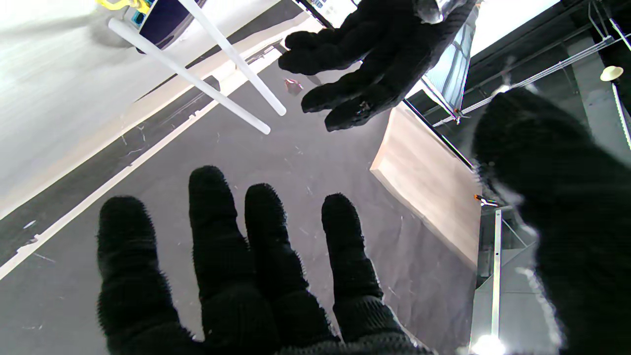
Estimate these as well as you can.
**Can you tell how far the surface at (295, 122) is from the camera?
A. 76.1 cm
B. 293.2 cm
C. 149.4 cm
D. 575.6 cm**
A.

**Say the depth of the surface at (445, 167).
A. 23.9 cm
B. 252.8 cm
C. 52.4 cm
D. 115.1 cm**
D.

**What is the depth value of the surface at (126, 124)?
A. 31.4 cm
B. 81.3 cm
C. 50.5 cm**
C.

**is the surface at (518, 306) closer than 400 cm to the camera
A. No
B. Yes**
B.

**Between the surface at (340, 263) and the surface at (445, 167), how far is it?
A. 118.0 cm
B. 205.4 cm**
A.

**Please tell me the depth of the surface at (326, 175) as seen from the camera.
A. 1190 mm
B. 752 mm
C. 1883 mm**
B.

